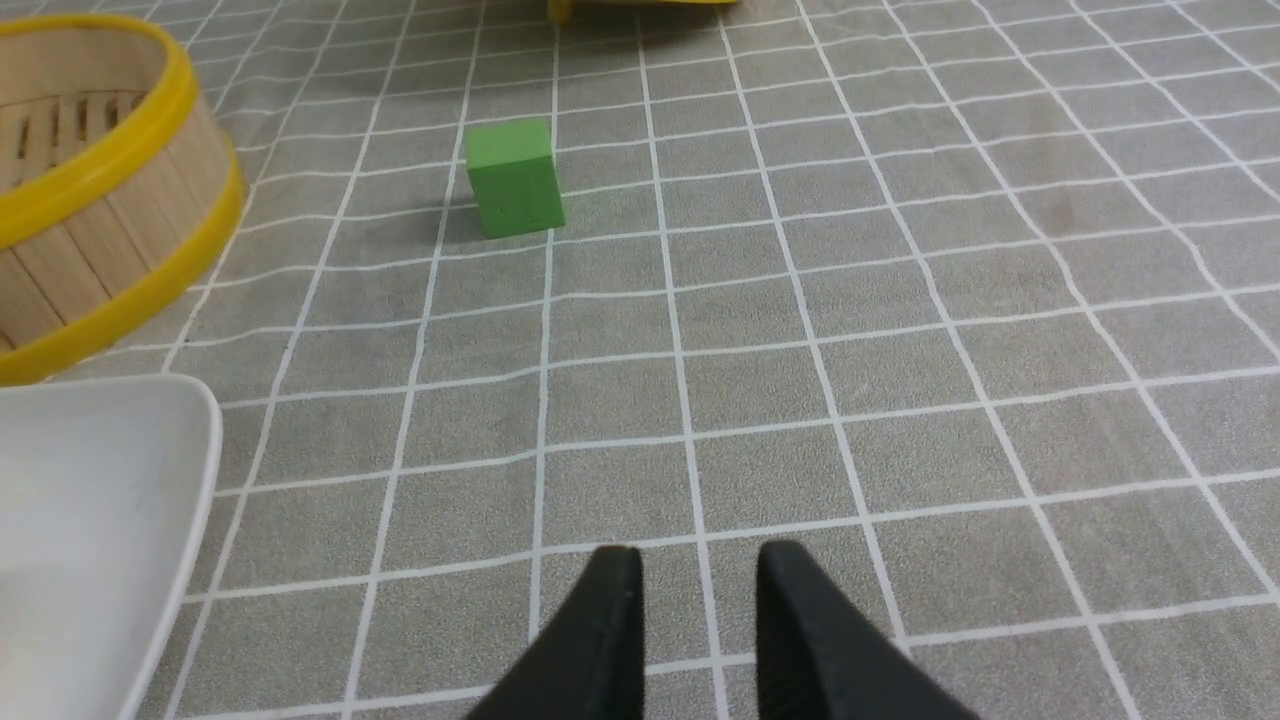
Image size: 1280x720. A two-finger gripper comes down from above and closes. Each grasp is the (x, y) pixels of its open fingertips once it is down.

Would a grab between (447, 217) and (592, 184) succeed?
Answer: Yes

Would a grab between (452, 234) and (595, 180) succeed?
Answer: Yes

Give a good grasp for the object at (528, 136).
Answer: [[457, 207], [584, 186]]

